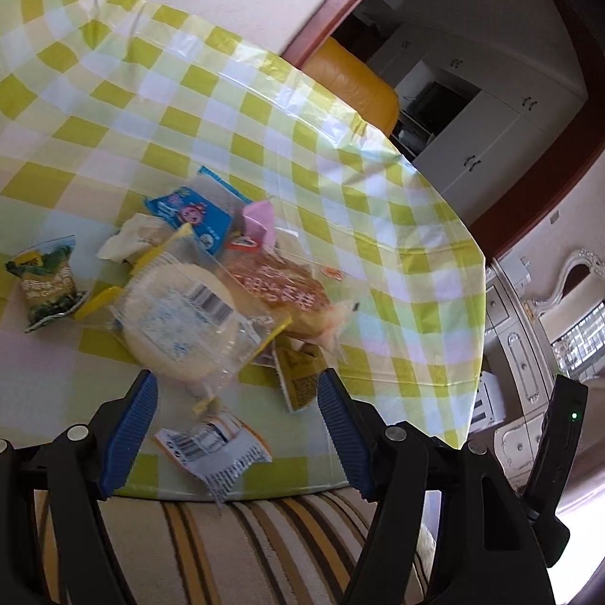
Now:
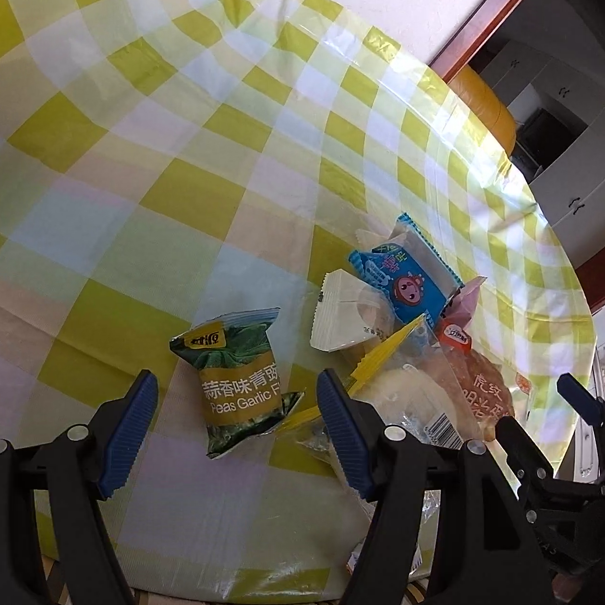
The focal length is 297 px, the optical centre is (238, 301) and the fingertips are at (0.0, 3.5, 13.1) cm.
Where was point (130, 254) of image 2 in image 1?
out of view
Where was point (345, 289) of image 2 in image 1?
[134, 222]
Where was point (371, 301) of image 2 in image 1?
[153, 225]
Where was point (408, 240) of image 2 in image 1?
[196, 182]
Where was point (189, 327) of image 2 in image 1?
[18, 255]
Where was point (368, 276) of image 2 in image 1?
[159, 212]
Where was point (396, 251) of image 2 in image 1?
[181, 190]
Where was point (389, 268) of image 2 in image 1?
[174, 203]
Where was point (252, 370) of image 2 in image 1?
[54, 275]
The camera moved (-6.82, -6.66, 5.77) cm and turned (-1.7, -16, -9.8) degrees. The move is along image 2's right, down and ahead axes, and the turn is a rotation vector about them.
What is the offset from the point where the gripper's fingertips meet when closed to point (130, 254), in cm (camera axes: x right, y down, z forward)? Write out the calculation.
Match in image 1: out of view, so can't triangulate
Estimated depth: about 14.8 cm
Right of the camera: about -5.7 cm
Down from the camera: about -2.5 cm
From the fingertips = (right, down, depth) - fingertips = (-5.7, -2.5, 14.8) - (0.0, 3.5, 13.1) = (-5.7, -6.0, 1.7) cm
Between the fingers? no
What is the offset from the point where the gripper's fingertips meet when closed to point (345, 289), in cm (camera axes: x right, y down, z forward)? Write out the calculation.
Match in image 1: (134, 222)
Lens distortion: too large to triangulate
Estimated depth: about 16.1 cm
Right of the camera: about 6.1 cm
Down from the camera: about -0.7 cm
From the fingertips = (right, down, depth) - fingertips = (6.1, -0.7, 16.1) - (0.0, 3.5, 13.1) = (6.1, -4.2, 3.0) cm
Between the fingers? no
